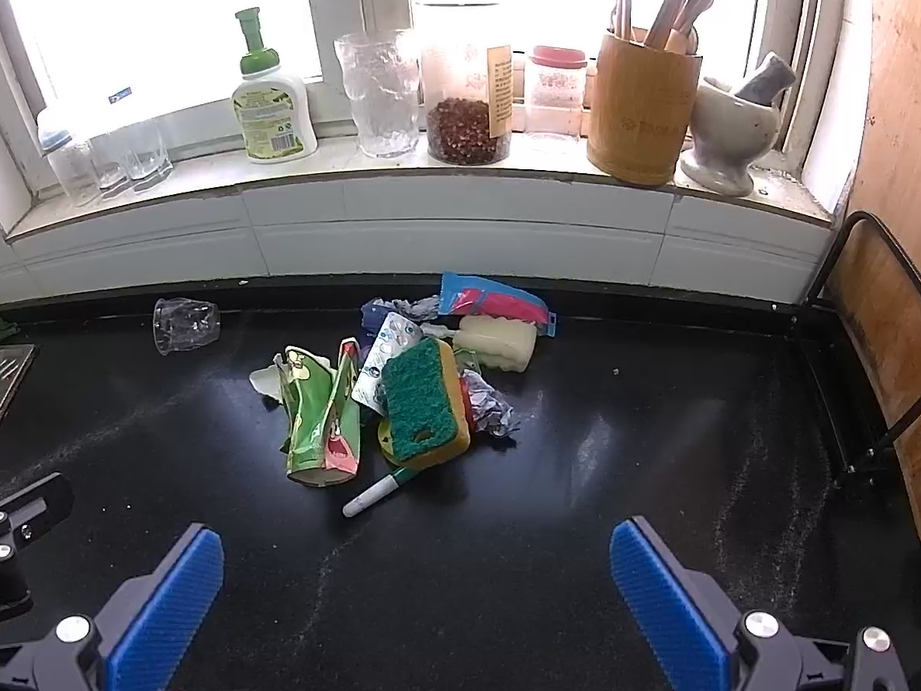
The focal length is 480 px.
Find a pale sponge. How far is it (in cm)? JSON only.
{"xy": [497, 345], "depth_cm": 46.1}
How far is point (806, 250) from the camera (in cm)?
39.2
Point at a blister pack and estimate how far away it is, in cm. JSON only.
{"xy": [382, 353], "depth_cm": 45.0}
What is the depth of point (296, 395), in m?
0.385
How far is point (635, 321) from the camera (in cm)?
50.9
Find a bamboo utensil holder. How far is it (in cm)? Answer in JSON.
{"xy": [645, 112], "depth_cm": 32.0}
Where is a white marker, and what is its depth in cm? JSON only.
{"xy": [381, 494], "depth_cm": 40.5}
